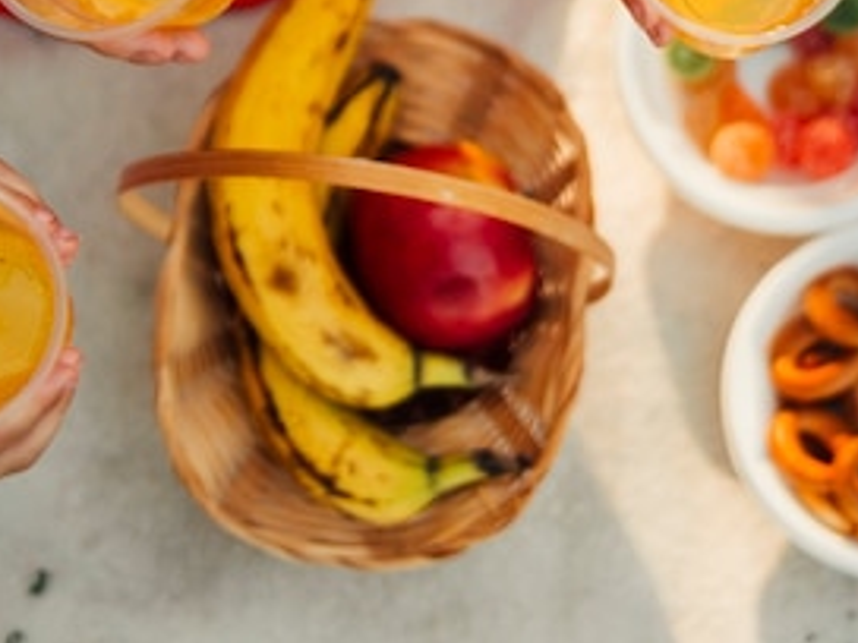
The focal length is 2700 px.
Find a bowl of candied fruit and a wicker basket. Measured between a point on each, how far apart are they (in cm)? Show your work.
Bowl of candied fruit: pixel (812, 102), depth: about 105.4 cm
Wicker basket: pixel (490, 417), depth: about 98.9 cm
Offset across the image: about 16.8 cm
Depth offset = 105.4 - 98.9 = 6.5 cm
Total distance = sqrt(offset across the image^2 + depth offset^2) = sqrt(16.8^2 + 6.5^2) = 18.0 cm
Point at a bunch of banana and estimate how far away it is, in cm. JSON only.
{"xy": [294, 209], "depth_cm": 97.1}
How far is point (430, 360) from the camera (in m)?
0.974
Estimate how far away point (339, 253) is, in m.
1.002
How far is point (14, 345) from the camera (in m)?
0.804
